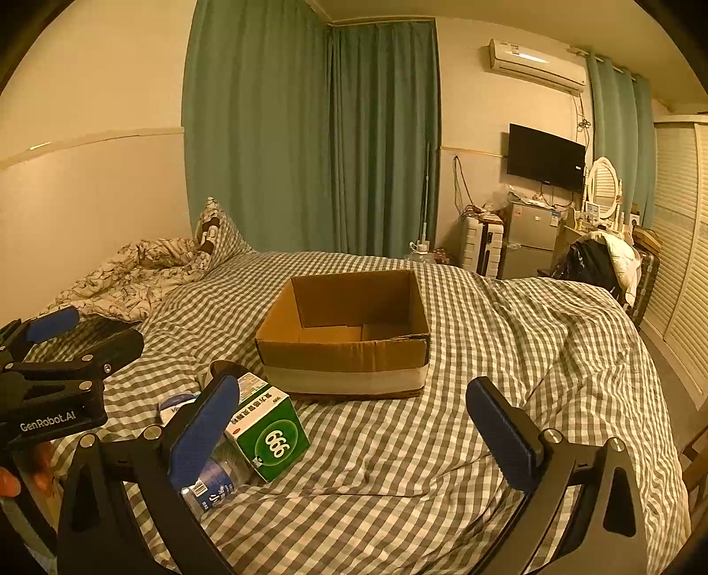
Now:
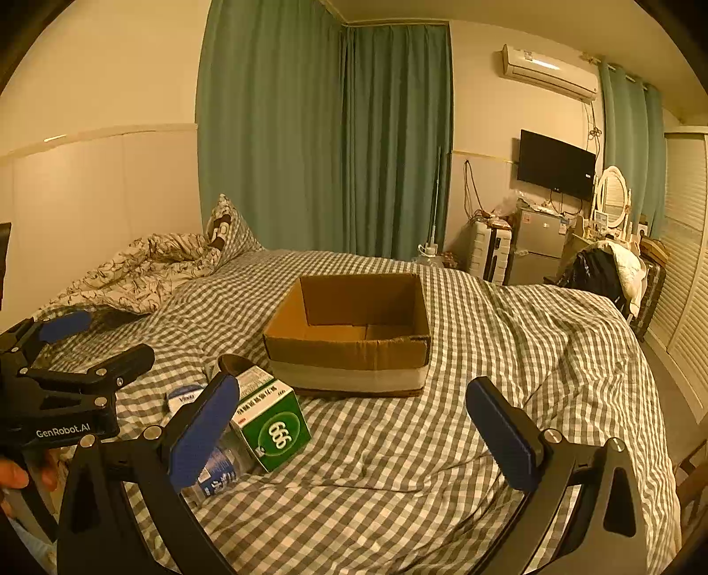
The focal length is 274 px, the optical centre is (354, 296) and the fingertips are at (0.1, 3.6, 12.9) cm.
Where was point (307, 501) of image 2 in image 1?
[309, 511]
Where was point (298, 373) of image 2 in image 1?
[292, 378]
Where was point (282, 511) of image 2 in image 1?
[284, 523]
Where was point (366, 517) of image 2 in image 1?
[372, 525]
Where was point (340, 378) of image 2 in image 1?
[336, 382]
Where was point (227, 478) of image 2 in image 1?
[225, 491]
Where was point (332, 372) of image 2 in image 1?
[328, 375]
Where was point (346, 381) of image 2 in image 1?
[343, 385]
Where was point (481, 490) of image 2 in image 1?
[489, 490]
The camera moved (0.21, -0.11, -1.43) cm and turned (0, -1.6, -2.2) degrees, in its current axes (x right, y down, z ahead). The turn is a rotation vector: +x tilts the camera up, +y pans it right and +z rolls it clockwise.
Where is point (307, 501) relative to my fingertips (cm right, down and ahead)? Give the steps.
Same point in image 1: (309, 511)
Lens distortion: too large to triangulate
Depth ≈ 21.4 cm
Right of the camera ≈ -4.7 cm
Down from the camera ≈ 20.4 cm
Offset = (right, down, depth) − fingertips = (-4.7, 20.4, 21.4) − (0.1, 3.6, 12.9) = (-4.8, 16.8, 8.5) cm
Would the fingertips close on that exact spot? no
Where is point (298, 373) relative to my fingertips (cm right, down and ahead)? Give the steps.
Same point in image 1: (292, 378)
Lens distortion: small
With the camera's turn undone = (292, 378) rotated by (0, 1.6, 2.2) degrees = (297, 375)
Parallax in y = 375 − 373 = 2 px, too small to triangulate
Depth ≈ 35.6 cm
Right of the camera ≈ -7.6 cm
Down from the camera ≈ 10.5 cm
Offset = (right, down, depth) − fingertips = (-7.6, 10.5, 35.6) − (0.1, 3.6, 12.9) = (-7.7, 6.9, 22.7) cm
Would the fingertips close on that exact spot? no
